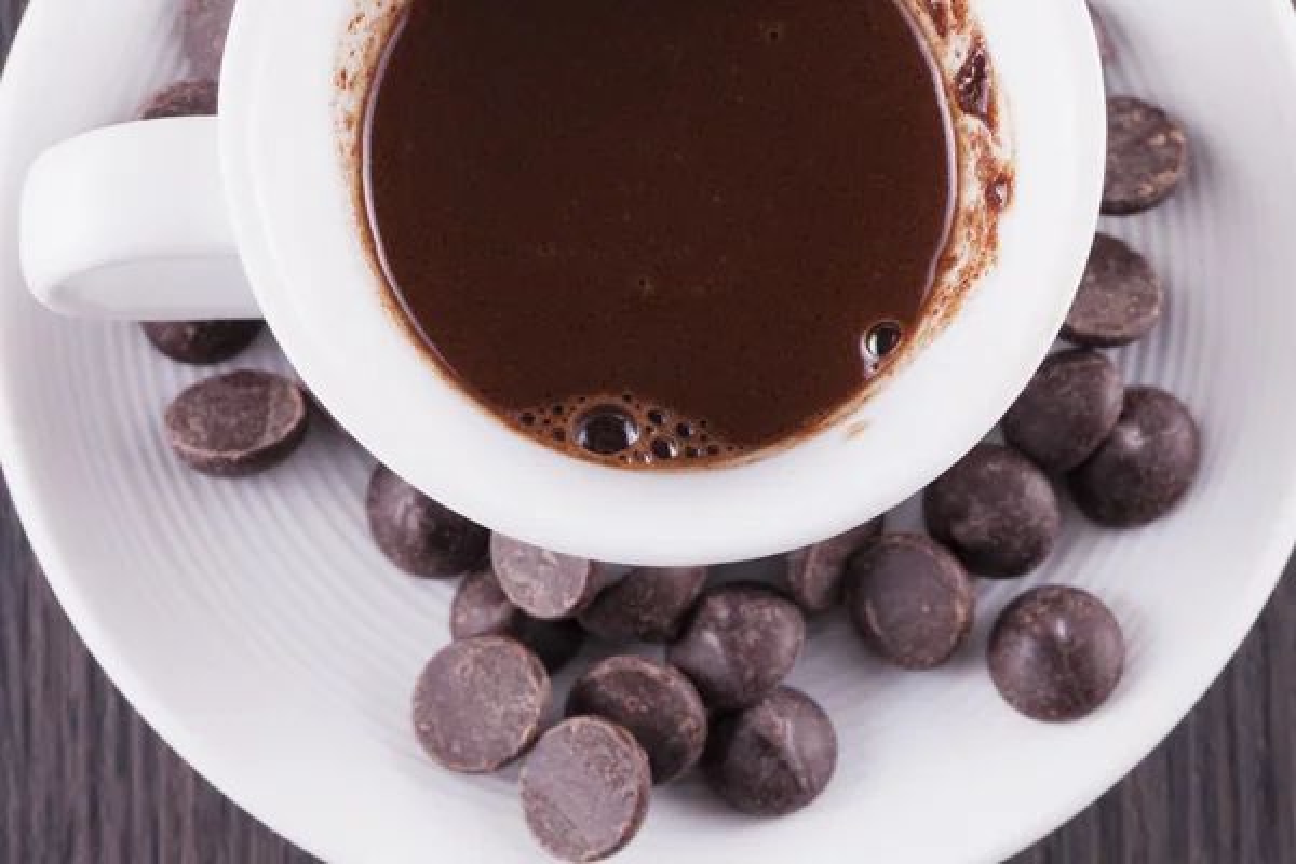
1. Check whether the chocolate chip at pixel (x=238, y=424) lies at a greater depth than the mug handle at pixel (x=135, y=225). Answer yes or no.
Yes
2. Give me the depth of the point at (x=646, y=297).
I'd say 17.5cm.
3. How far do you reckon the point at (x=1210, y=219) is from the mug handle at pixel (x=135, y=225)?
About 8.8cm apart.
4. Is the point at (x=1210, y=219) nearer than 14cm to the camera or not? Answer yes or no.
No
